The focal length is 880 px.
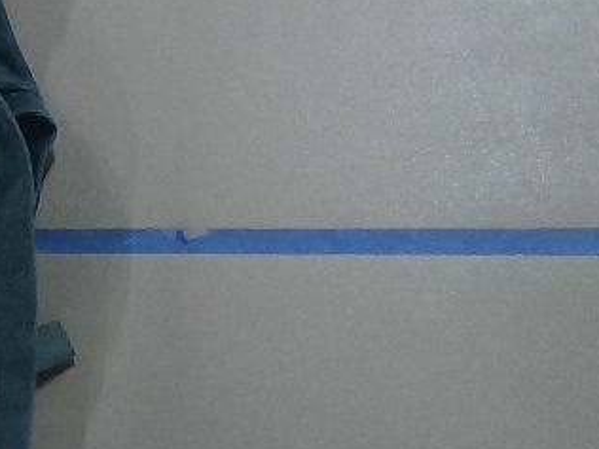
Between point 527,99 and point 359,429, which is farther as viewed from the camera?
point 527,99

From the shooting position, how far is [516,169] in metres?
0.323

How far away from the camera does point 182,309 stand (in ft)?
0.996

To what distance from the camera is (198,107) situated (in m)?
0.338

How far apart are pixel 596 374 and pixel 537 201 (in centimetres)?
6.4

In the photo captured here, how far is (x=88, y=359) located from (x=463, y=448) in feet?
0.423

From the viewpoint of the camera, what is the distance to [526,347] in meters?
0.296

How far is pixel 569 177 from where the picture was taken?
32.2 cm

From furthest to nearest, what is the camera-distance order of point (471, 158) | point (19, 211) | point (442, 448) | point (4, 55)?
point (4, 55) > point (471, 158) > point (19, 211) > point (442, 448)

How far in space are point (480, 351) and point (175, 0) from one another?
184mm

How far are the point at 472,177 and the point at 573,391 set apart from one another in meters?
0.082

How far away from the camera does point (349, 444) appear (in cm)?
28.3

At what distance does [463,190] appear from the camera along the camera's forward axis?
32.0 centimetres

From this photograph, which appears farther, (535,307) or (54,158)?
(54,158)

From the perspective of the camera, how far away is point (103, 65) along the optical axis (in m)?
0.348

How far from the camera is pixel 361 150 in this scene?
328 millimetres

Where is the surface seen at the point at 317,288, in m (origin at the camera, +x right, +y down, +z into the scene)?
(0.006, 0.022, 0.306)

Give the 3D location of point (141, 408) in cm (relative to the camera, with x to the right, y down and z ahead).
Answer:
(-5.3, 6.2, 28.9)

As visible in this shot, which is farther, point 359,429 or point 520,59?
point 520,59

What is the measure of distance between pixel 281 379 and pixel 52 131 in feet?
0.421

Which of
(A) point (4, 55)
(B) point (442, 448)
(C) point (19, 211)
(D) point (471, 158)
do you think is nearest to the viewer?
(B) point (442, 448)

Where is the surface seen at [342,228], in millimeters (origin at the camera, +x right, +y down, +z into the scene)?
(15, 1, 315)

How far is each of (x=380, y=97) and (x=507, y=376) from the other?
114mm
